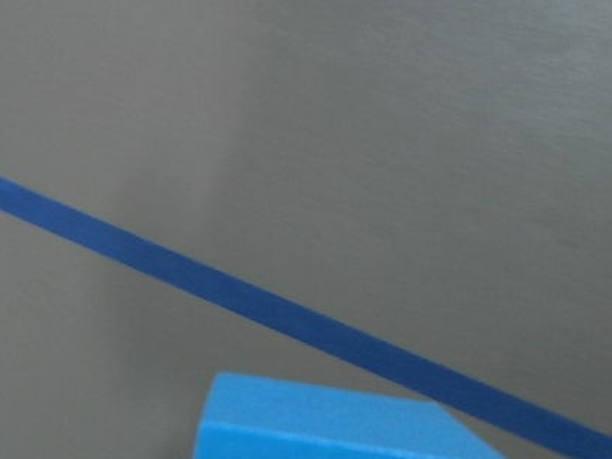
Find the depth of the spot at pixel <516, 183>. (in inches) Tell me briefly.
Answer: From the viewpoint of this photo, the spot at pixel <516, 183> is 8.1 in away.
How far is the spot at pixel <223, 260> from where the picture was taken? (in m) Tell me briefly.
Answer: Relative to the camera, the spot at pixel <223, 260> sits at a depth of 0.209 m.
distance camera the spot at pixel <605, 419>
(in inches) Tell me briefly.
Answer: The spot at pixel <605, 419> lies at roughly 7.8 in from the camera.
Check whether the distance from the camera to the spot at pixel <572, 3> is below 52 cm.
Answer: yes
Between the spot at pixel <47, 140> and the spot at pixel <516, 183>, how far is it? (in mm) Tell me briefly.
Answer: Between the spot at pixel <516, 183> and the spot at pixel <47, 140>, the distance is 147 mm.
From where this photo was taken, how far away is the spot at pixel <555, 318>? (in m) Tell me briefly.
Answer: The spot at pixel <555, 318> sits 0.203 m from the camera.
